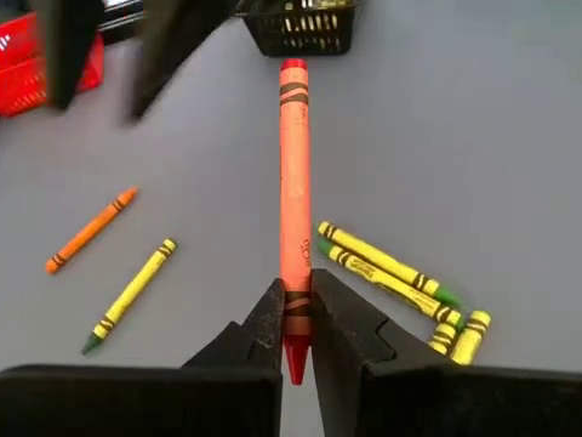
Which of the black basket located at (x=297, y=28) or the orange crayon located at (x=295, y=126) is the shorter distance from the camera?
the orange crayon
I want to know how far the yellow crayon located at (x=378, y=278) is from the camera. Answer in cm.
approximately 22.2 cm
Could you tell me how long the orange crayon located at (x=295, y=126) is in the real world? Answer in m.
approximately 0.086 m
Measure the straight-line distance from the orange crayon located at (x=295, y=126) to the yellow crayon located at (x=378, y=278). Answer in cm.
approximately 14.3 cm
